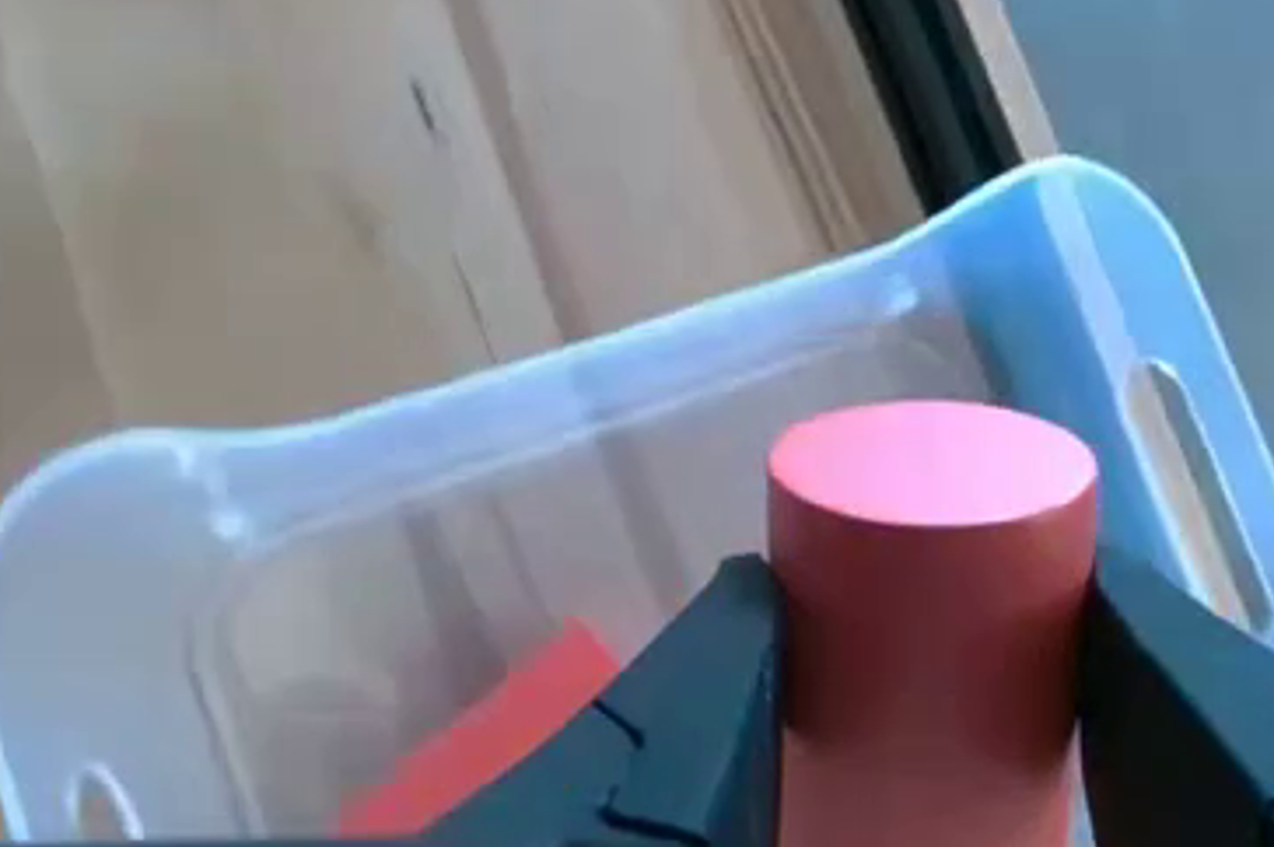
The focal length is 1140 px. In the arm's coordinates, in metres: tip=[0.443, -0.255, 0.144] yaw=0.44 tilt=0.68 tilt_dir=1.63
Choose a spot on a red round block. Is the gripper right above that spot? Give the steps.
Red round block: pixel (929, 526)
Going straight down, the gripper lands at: (915, 602)
Gap right in the picture ≈ -0.009 m
Gap up in the picture ≈ 0.003 m
Picture right, in the arm's axes = (cos(yaw), sin(yaw)) = (cos(0.44), sin(0.44)) = (0.905, 0.426)
Picture up, in the arm's axes = (-sin(yaw), cos(yaw)) = (-0.426, 0.905)
Move = gap right × picture right + gap up × picture up = -0.009 × (0.905, 0.426) + 0.003 × (-0.426, 0.905) = (-0.009, -0.001) m
Goal = tip + move = (0.443, -0.255) + (-0.009, -0.001) = (0.434, -0.256) m
Distance to move = √((-0.009)² + (-0.001)²) = 0.009 m
Lined up (within 0.02 m)? 0.009 < 0.02, so yes
